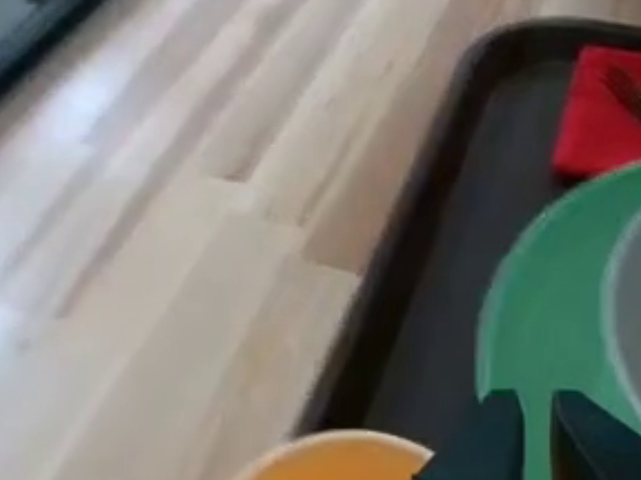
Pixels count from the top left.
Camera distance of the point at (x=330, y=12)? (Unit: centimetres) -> Roughly 54.1 cm.
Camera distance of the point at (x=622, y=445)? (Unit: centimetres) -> Roughly 7.8 cm.
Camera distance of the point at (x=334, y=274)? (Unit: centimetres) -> Roughly 37.8 cm.
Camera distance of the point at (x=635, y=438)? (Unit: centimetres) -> Roughly 7.9 cm.
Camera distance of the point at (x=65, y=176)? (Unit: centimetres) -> Roughly 46.2 cm.
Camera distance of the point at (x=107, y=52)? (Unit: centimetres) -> Roughly 54.5 cm.
